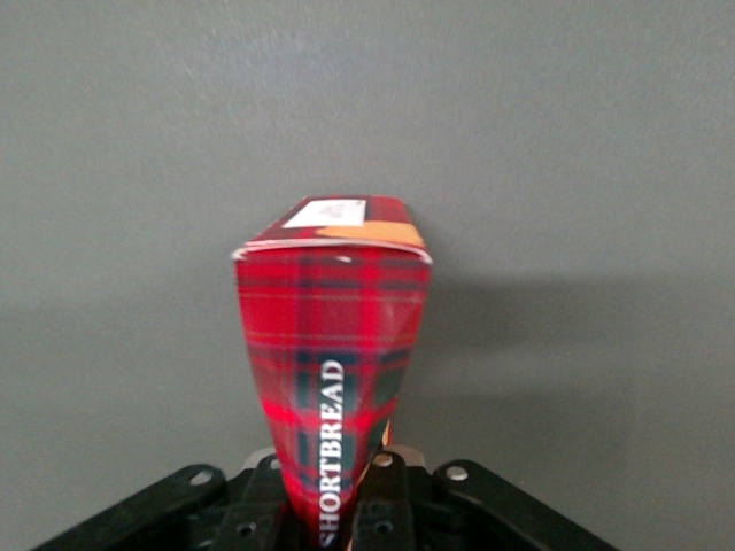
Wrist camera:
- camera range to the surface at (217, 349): 7.9 inches.
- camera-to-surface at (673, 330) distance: 7.7 inches.
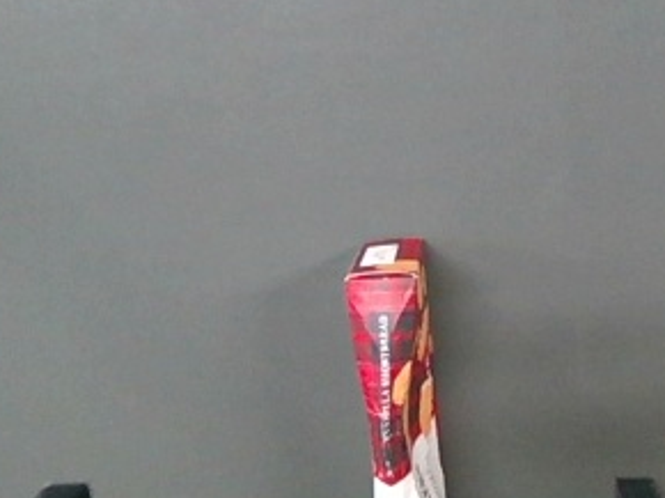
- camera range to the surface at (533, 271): 23.4 inches.
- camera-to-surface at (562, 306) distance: 23.5 inches.
